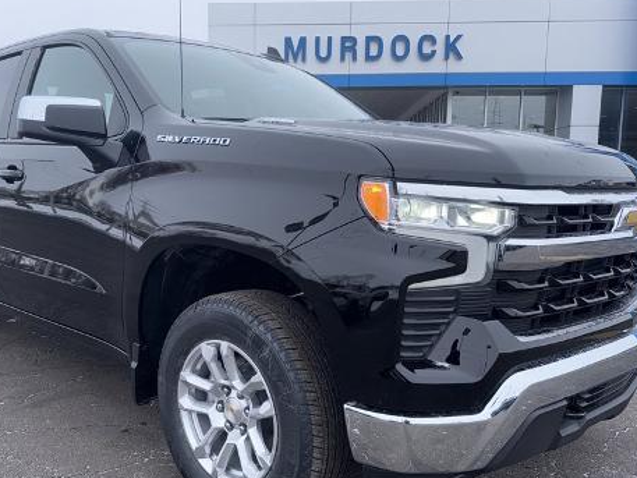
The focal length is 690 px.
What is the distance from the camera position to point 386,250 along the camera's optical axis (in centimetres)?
206

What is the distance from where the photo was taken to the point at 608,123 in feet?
64.8

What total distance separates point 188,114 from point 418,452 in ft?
5.58

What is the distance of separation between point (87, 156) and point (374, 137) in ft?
4.50

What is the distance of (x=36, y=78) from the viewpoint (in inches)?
144

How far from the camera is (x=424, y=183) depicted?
2086mm

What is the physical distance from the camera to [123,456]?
305 centimetres

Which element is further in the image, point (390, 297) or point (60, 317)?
point (60, 317)

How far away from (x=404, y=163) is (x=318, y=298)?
49cm

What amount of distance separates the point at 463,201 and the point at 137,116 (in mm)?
1488

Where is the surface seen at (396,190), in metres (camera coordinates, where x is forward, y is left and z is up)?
(2.09, -0.23, 0.14)

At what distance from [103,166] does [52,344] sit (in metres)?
2.31

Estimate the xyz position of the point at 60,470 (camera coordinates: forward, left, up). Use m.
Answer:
(2.89, 1.12, -1.00)

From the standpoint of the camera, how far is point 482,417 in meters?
2.00

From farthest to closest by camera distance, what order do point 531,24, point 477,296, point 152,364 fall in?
point 531,24 → point 152,364 → point 477,296

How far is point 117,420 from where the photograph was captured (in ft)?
11.4

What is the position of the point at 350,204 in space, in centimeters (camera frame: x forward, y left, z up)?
(214, -10, 11)

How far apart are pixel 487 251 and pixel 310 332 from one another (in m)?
0.64

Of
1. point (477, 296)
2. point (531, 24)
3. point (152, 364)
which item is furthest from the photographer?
point (531, 24)

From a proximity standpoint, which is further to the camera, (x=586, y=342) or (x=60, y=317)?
(x=60, y=317)

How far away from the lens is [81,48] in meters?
3.33

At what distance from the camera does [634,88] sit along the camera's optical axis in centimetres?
1948

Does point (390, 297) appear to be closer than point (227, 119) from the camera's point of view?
Yes
